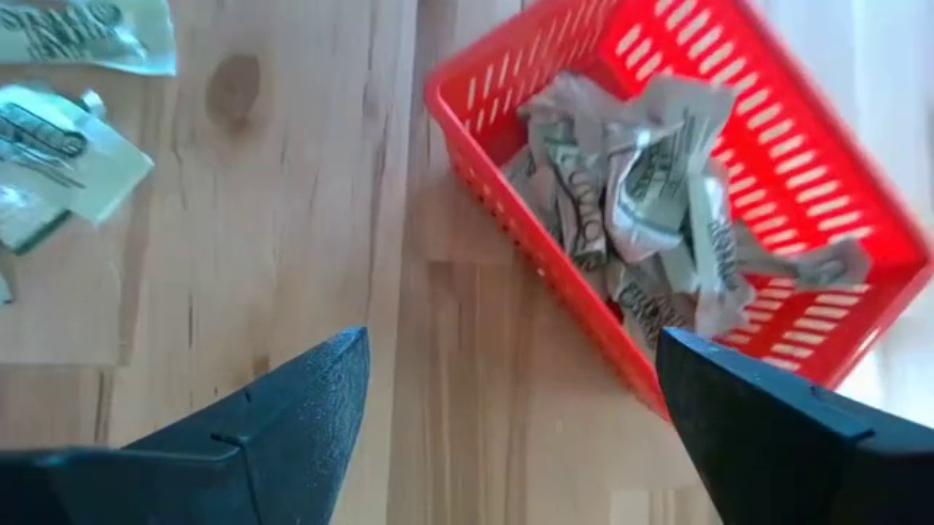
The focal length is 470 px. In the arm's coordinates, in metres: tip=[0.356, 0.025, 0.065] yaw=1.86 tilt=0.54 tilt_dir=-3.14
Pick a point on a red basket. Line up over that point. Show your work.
Red basket: at (812, 197)
Where the gripper would land: (468, 343)
Error right in the image ≈ 0.126 m
Error up in the image ≈ 0.055 m
Image right, in the arm's axes = (cos(yaw), sin(yaw)) = (cos(1.86), sin(1.86)) = (-0.285, 0.958)
Image up, in the arm's axes = (-sin(yaw), cos(yaw)) = (-0.958, -0.285)
Move = error right * image right + error up * image up = 0.126 * (-0.285, 0.958) + 0.055 * (-0.958, -0.285) = (-0.089, 0.105) m
Target = tip + move = (0.356, 0.025) + (-0.089, 0.105) = (0.267, 0.130) m
Length of the move = sqrt((-0.089)^2 + 0.105^2) = 0.138 m
Lined up already (within 0.02 m)? 0.138 >= 0.02, so no
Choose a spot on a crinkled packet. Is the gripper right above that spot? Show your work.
Crinkled packet: at (111, 34)
Where the gripper would land: (468, 343)
Error right in the image ≈ -0.131 m
Error up in the image ≈ 0.107 m
Image right, in the arm's axes = (cos(yaw), sin(yaw)) = (cos(1.86), sin(1.86)) = (-0.285, 0.958)
Image up, in the arm's axes = (-sin(yaw), cos(yaw)) = (-0.958, -0.285)
Move = error right * image right + error up * image up = -0.131 * (-0.285, 0.958) + 0.107 * (-0.958, -0.285) = (-0.065, -0.156) m
Target = tip + move = (0.356, 0.025) + (-0.065, -0.156) = (0.291, -0.131) m
Length of the move = sqrt((-0.065)^2 + (-0.156)^2) = 0.169 m
Lined up (within 0.02 m)? 0.169 >= 0.02, so no
